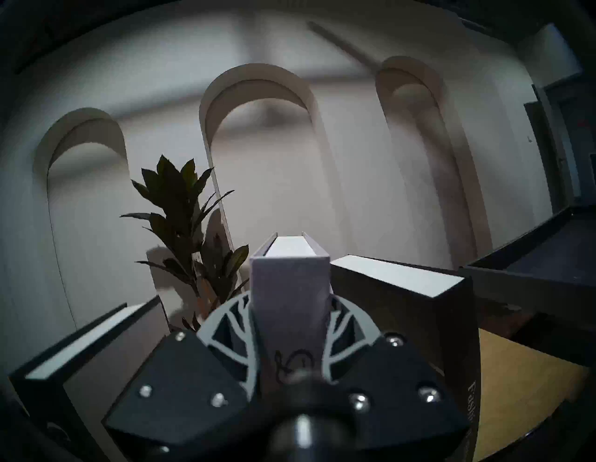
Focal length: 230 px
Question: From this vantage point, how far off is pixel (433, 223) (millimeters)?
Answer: approx. 1839 millimeters

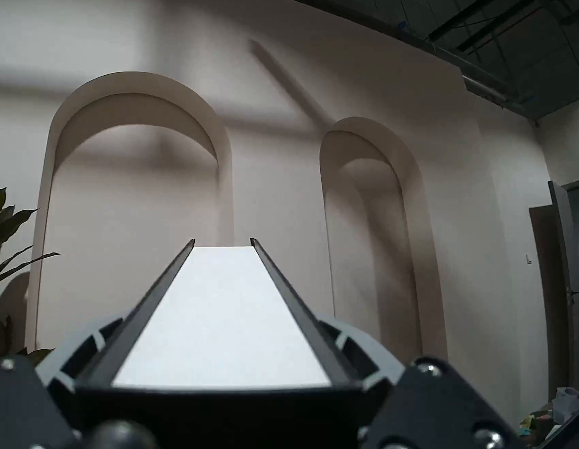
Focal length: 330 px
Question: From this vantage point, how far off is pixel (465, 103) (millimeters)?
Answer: approx. 2694 millimeters

